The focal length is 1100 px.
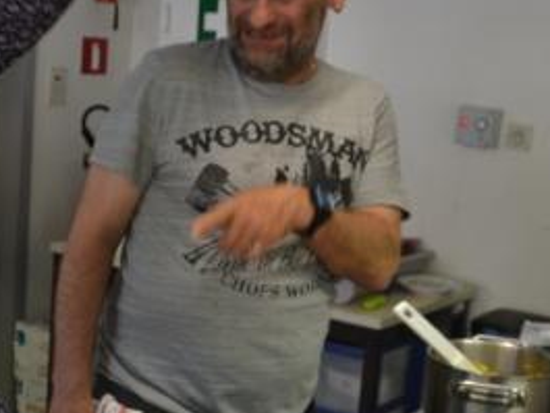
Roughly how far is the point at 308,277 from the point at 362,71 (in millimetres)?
2027

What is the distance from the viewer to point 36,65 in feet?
13.2

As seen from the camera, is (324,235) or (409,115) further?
(409,115)

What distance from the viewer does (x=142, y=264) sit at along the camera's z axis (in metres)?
1.87

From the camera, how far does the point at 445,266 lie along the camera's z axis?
146 inches

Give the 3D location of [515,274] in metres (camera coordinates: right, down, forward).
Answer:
(0.76, 0.22, 3.58)

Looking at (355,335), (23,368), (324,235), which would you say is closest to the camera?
(324,235)

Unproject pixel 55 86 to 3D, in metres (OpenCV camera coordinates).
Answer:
(-0.83, -0.45, 4.11)

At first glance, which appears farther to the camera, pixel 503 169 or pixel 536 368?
pixel 503 169

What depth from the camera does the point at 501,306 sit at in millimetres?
3616

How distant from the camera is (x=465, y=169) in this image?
3.64 metres

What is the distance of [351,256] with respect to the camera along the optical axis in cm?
181

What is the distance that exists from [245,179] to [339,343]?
57.5 inches

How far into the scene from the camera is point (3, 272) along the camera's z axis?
4120 millimetres

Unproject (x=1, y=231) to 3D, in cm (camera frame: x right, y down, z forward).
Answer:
(-104, 9, 410)

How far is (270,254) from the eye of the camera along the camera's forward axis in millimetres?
1848

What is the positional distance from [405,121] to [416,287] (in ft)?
1.94

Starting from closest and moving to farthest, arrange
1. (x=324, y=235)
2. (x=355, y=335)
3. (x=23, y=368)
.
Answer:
(x=324, y=235), (x=355, y=335), (x=23, y=368)

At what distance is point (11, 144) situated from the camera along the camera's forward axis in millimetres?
4053

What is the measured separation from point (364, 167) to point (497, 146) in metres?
1.72

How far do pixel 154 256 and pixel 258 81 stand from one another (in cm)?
35

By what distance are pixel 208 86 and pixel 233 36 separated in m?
0.10
